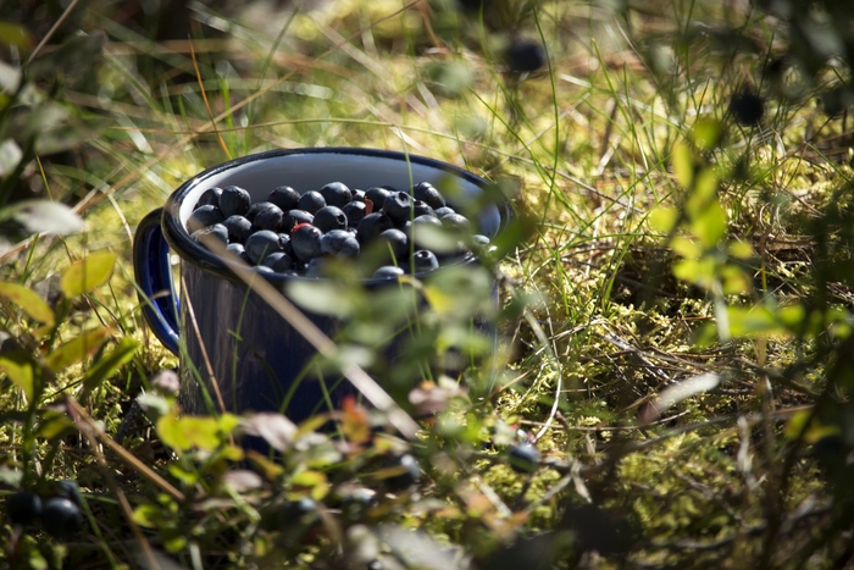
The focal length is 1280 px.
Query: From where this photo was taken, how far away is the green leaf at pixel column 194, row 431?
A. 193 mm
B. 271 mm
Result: B
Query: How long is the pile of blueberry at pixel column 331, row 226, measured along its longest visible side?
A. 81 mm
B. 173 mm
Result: A
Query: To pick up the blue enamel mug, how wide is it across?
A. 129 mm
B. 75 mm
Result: B
